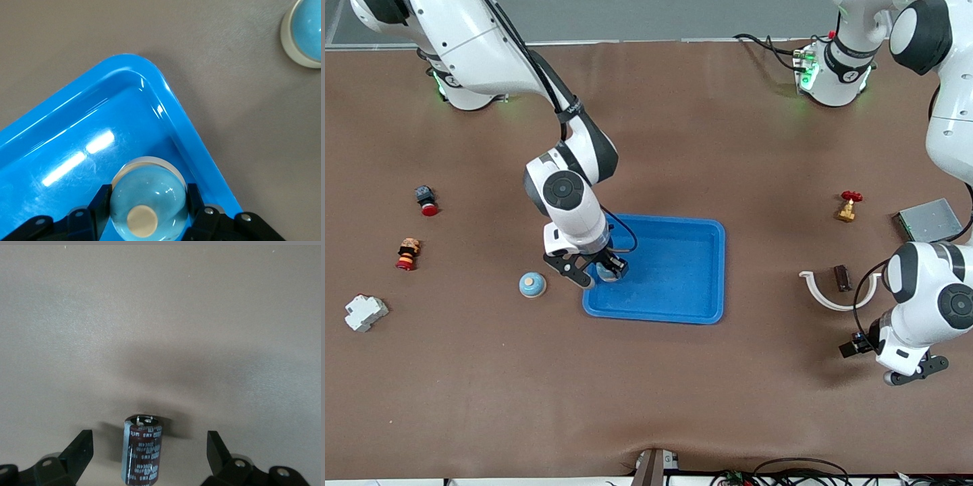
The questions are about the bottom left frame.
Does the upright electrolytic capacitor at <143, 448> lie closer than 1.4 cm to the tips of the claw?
no
